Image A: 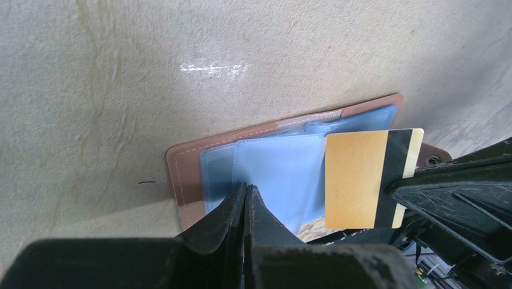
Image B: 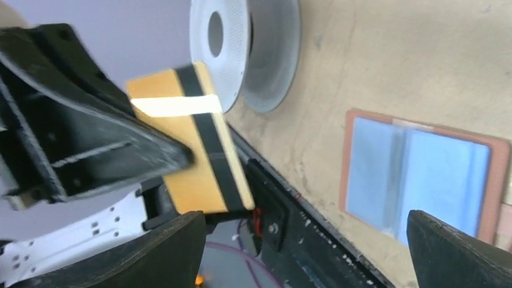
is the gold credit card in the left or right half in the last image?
left
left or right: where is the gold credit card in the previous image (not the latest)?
right
